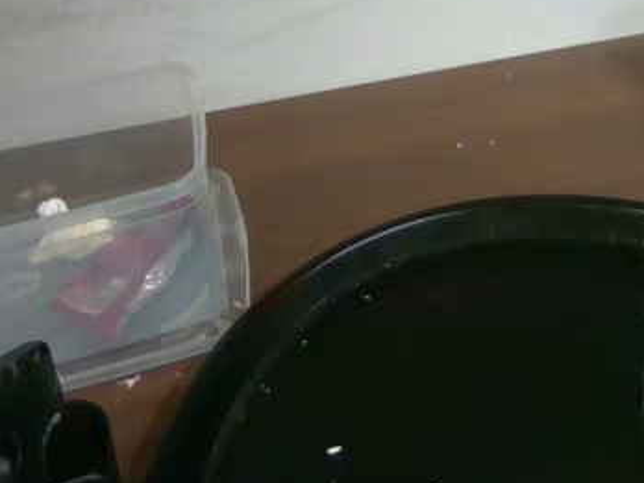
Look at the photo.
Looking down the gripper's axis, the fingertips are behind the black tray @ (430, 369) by 5.8 in.
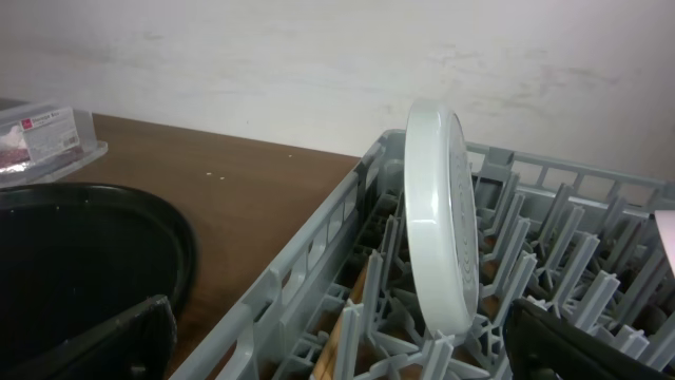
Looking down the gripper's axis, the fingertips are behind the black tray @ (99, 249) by 9.1 in.
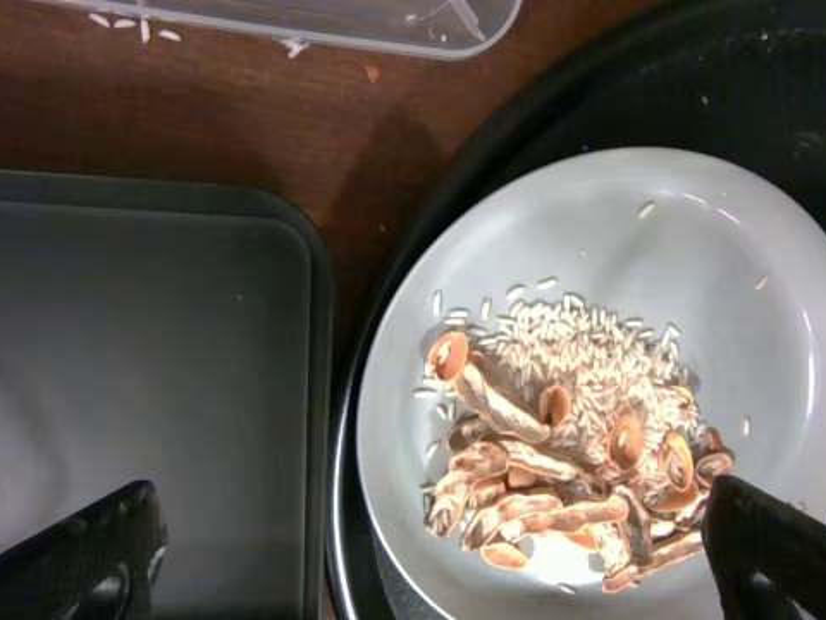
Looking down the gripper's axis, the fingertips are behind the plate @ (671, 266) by 5.1 in.
